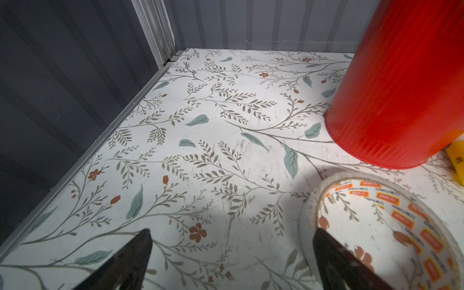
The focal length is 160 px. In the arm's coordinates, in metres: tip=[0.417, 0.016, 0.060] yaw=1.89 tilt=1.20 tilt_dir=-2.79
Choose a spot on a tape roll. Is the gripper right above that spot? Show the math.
Tape roll: at (384, 225)
Spot straight below the gripper: (235, 256)
Gap right in the image: about 0.124 m
Gap up in the image: about 0.017 m
Image right, in the arm's axes = (cos(yaw), sin(yaw)) = (cos(1.89), sin(1.89)) = (-0.314, 0.949)
Image up, in the arm's axes = (-sin(yaw), cos(yaw)) = (-0.949, -0.314)
Move = gap right * image right + gap up * image up = 0.124 * (-0.314, 0.949) + 0.017 * (-0.949, -0.314) = (-0.055, 0.112) m
Target = tip + move = (0.417, 0.016) + (-0.055, 0.112) = (0.362, 0.128) m
Length of the move = sqrt((-0.055)^2 + 0.112^2) = 0.125 m
Lined up (within 0.02 m)? 0.125 >= 0.02, so no
